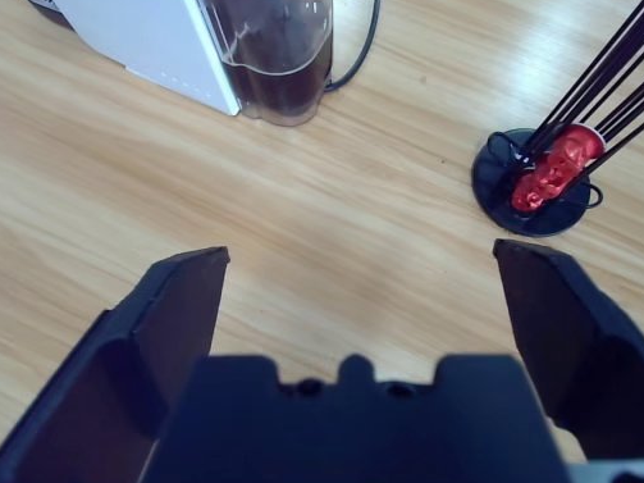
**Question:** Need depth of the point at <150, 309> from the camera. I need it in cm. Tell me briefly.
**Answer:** About 8.2 cm.

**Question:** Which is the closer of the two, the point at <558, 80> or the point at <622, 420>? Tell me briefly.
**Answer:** The point at <622, 420> is the nearer one.

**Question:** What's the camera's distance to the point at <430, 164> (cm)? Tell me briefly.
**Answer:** 36.5 cm from the camera.

